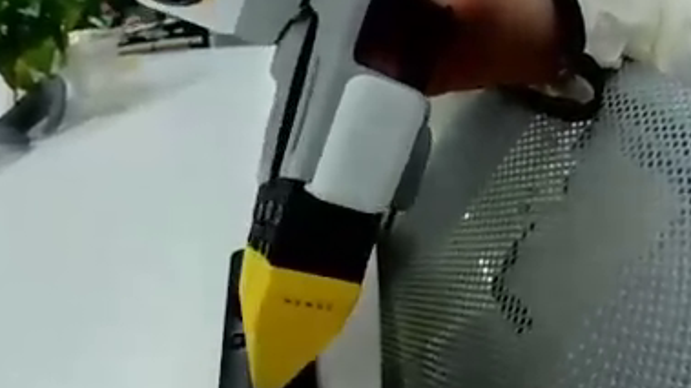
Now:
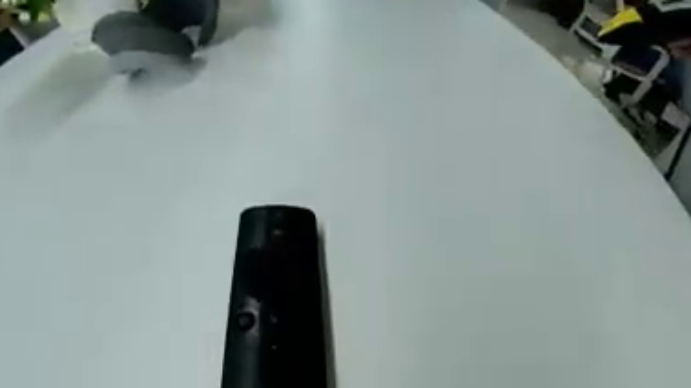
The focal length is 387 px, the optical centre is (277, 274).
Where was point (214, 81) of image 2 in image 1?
[17, 166]
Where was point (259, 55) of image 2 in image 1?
[63, 145]
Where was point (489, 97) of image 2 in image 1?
[182, 173]
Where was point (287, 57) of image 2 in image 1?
[74, 147]
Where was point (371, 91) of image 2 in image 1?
[84, 176]
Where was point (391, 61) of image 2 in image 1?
[139, 147]
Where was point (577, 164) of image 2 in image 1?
[198, 229]
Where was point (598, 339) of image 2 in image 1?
[27, 382]
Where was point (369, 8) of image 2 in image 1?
[203, 97]
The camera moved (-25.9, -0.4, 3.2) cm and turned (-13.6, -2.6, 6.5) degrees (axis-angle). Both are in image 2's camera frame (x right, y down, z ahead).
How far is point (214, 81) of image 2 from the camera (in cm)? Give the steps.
In image 1: (17, 166)
Lens distortion: too large to triangulate
Depth ≈ 32.2 cm
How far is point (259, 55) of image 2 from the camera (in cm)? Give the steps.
In image 1: (63, 145)
Lens distortion: too large to triangulate
Depth ≈ 35.0 cm
